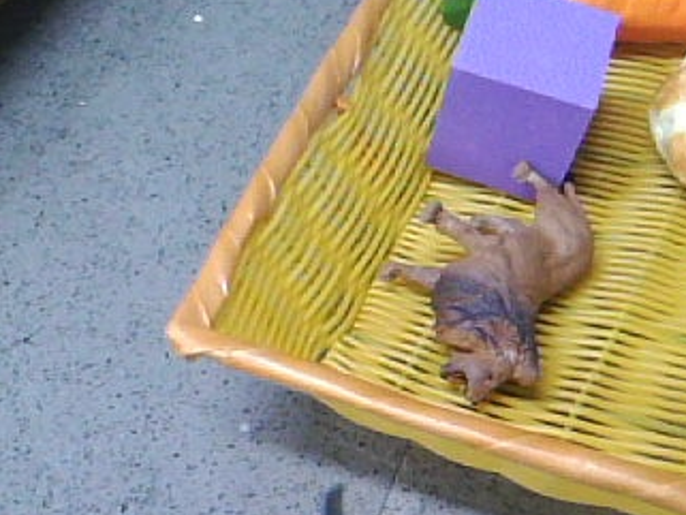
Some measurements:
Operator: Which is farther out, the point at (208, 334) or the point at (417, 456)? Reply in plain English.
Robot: The point at (417, 456) is more distant.
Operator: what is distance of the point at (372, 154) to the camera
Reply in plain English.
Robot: The depth is 44.9 cm.
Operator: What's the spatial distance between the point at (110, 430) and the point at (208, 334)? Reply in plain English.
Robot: It's about 9.2 cm.
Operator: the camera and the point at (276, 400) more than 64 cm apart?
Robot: No.
